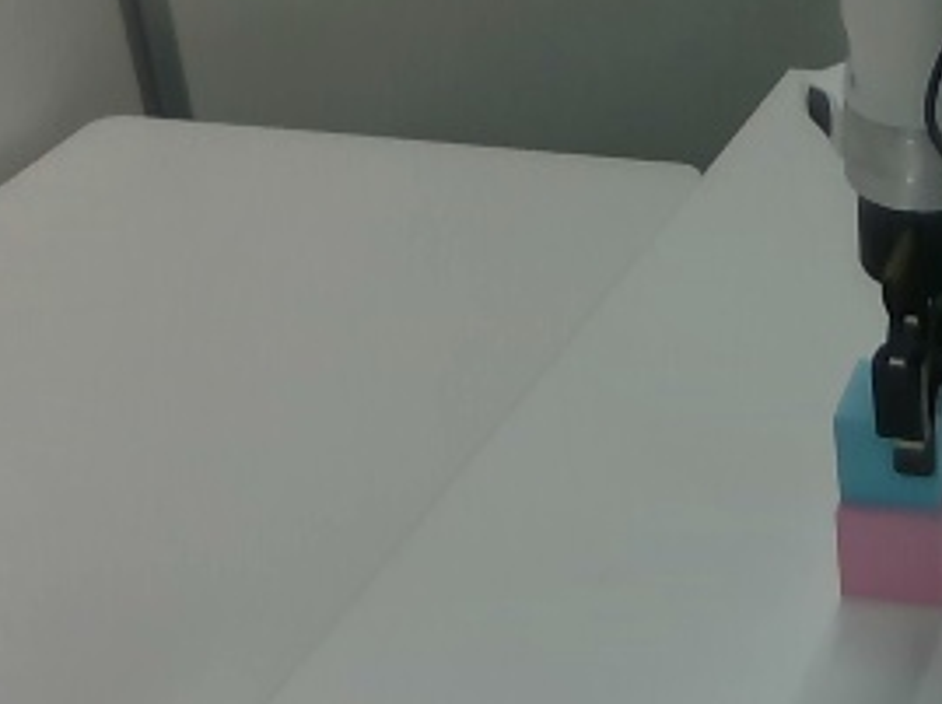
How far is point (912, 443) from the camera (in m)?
1.183
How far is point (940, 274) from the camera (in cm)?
110.6
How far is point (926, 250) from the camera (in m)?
1.096
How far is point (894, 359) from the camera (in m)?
1.116
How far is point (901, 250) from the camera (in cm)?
110.1
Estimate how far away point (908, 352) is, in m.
1.118
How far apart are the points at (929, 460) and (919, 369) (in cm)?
9.2
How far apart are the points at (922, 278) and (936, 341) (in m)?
0.047
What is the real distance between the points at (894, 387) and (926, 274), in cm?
6.1
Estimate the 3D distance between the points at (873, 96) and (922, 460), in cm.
22.4
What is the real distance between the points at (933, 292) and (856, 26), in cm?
15.2
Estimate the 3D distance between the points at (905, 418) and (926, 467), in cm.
5.3
